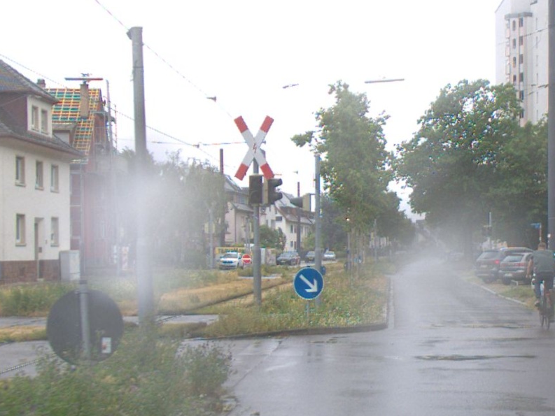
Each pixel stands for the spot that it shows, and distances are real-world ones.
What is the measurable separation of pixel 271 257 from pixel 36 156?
3988 centimetres

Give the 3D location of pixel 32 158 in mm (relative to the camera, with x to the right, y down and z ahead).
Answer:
(-12289, -2356, 59683)

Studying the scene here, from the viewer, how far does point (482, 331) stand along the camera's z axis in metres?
21.8

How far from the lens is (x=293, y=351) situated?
73.6ft

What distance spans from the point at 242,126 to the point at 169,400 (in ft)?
47.2

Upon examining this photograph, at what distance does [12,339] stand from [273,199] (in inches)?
214

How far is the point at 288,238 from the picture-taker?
74.2 feet

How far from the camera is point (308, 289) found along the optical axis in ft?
72.1

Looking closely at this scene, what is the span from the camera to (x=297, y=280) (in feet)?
72.1

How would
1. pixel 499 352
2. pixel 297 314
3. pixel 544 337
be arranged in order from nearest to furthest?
1. pixel 499 352
2. pixel 544 337
3. pixel 297 314

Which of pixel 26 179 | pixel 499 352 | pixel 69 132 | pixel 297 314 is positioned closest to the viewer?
pixel 499 352

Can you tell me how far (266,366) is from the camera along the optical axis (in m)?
22.4

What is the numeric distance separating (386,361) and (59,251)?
44251 millimetres

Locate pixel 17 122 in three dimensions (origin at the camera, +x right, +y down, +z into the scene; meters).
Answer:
(-12.93, -4.07, 59.40)

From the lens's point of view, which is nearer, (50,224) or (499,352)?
(499,352)

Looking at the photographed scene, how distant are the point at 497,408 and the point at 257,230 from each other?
38.8 feet

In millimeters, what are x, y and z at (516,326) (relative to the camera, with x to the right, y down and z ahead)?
(4756, 2263, 22116)

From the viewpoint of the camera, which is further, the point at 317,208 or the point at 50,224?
the point at 50,224

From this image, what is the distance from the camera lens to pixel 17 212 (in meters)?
57.2

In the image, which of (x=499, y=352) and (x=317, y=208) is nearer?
(x=499, y=352)

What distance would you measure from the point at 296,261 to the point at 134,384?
43.4ft

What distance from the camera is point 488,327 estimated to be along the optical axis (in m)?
22.9

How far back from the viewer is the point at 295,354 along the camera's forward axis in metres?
22.5
